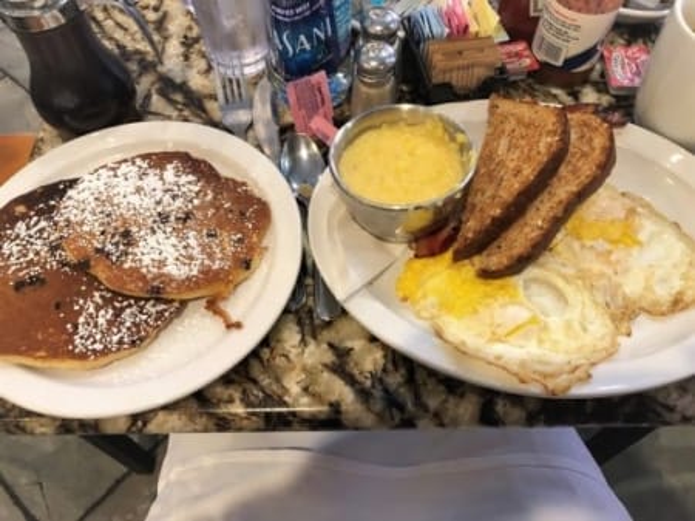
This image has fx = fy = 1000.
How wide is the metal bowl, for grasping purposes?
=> About 3.1in.
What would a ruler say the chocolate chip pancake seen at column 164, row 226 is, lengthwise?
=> About 4.8in.
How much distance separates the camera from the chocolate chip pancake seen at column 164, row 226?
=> About 23.3in.
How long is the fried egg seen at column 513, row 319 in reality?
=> About 4.9in.
